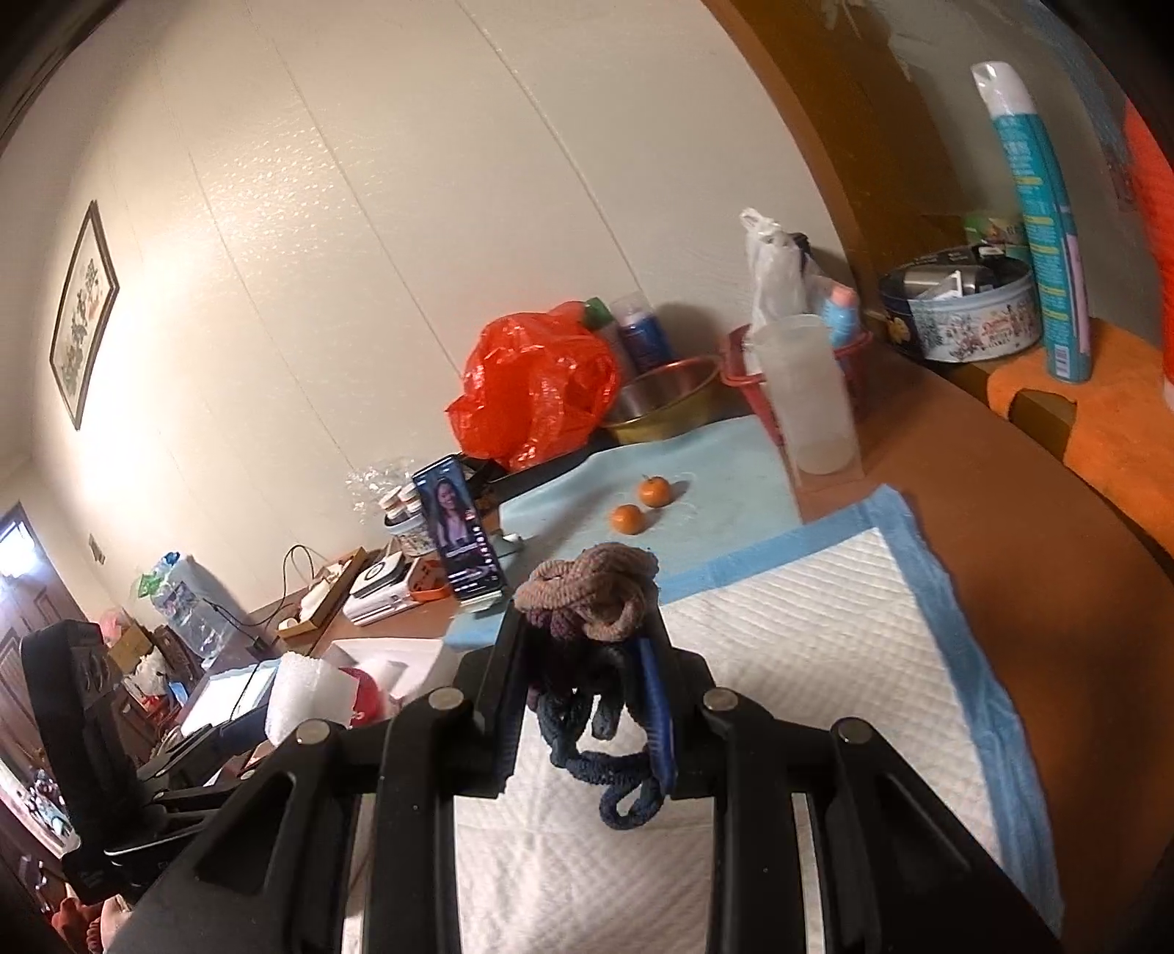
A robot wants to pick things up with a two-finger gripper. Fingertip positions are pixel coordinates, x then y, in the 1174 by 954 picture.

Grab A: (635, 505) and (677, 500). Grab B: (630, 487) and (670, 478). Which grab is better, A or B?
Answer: A

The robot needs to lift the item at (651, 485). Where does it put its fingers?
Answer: [[638, 506], [678, 490]]

